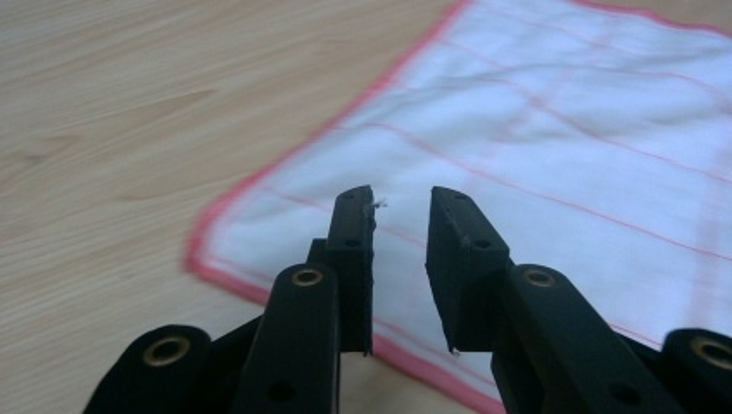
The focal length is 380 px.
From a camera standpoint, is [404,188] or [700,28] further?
[700,28]

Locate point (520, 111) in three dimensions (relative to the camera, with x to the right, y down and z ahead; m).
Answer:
(0.081, -0.049, 0.193)

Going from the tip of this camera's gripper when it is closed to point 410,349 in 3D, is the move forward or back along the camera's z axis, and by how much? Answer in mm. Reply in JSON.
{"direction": "forward", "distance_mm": 24}

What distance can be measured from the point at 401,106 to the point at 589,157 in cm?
9.5

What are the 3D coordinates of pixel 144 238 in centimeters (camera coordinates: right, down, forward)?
(-9.6, 1.4, 16.2)

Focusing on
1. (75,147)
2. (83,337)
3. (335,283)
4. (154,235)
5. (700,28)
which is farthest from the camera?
(700,28)

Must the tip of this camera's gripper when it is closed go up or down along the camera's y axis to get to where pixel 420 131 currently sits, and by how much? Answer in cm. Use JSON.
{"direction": "up", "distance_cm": 4.4}

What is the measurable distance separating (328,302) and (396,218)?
3.96 inches

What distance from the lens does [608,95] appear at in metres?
0.197

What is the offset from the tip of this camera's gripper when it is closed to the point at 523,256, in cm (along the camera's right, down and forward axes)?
(5.5, 1.4, 4.1)

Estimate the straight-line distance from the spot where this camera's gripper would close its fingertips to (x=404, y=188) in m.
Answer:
0.061

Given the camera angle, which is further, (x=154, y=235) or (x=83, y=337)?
(x=154, y=235)

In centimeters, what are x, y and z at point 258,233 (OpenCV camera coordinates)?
(-4.6, 1.2, 16.2)

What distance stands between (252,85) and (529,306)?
19.1cm

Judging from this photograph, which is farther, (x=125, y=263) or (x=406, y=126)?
(x=406, y=126)

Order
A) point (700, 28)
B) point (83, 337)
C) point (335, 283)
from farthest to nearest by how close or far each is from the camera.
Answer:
point (700, 28) → point (83, 337) → point (335, 283)

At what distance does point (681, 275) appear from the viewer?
0.484ft

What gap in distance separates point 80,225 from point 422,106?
17.2 centimetres

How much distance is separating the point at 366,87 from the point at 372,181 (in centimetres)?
6.3

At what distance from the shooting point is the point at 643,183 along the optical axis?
0.169 m

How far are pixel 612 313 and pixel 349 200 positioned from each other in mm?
114

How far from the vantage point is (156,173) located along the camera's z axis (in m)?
0.180

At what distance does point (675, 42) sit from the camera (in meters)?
0.218

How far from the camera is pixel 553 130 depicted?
0.187 meters

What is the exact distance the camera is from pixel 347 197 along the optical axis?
10.2cm

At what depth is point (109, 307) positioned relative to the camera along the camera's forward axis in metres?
0.147

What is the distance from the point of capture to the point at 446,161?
17.8cm
